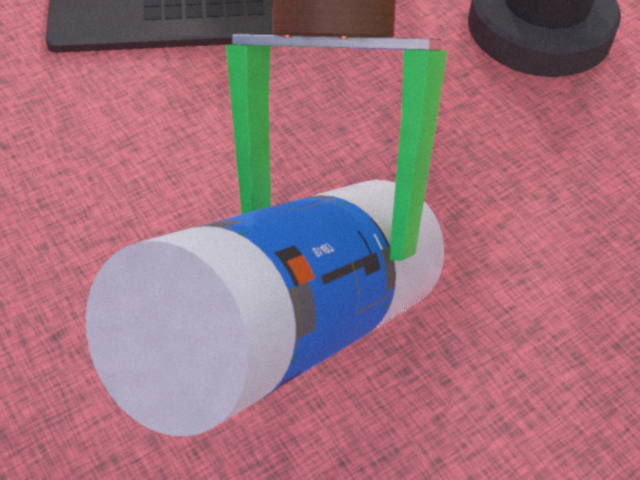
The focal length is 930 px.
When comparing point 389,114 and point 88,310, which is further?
point 389,114

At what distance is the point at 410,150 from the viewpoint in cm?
49.1

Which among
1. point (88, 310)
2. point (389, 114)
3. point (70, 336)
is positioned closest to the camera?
point (88, 310)

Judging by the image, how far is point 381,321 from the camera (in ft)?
1.743

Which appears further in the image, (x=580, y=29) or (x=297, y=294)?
(x=580, y=29)

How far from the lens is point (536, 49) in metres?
0.820

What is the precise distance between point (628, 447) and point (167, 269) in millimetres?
373

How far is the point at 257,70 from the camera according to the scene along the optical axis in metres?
0.538

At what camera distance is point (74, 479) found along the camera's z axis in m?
0.590

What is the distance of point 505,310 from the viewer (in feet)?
2.246

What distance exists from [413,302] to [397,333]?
3.88 inches

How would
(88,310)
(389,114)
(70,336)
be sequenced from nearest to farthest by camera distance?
(88,310) < (70,336) < (389,114)

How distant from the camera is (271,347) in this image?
403mm

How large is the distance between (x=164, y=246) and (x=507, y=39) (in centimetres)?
52.2

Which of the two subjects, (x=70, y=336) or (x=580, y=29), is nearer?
(x=70, y=336)

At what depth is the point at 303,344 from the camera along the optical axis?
0.431 m

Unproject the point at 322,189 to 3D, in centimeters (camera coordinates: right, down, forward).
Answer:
(0.2, -4.1, 75.0)

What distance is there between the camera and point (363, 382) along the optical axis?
0.642 metres

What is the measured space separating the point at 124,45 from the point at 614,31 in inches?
17.44

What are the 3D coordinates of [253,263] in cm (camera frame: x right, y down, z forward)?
(-2.9, 1.0, 41.0)

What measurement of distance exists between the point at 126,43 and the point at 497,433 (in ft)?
1.560

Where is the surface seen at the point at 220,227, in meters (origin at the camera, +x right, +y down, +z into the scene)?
(-0.046, -0.006, 0.431)

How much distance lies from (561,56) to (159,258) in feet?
1.759
